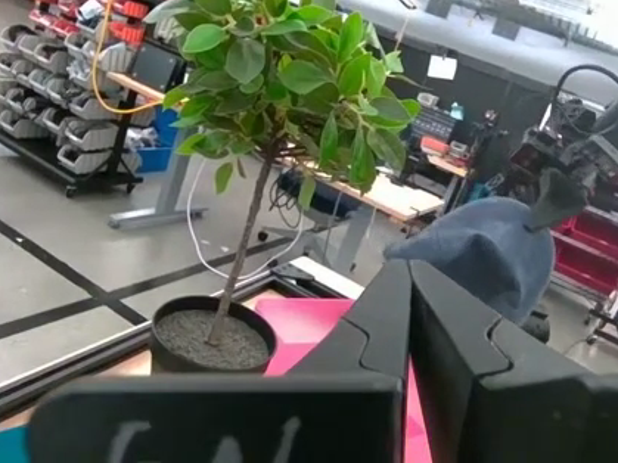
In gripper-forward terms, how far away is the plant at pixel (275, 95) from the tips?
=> ~24.9 centimetres
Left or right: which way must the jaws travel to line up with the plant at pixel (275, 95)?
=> left
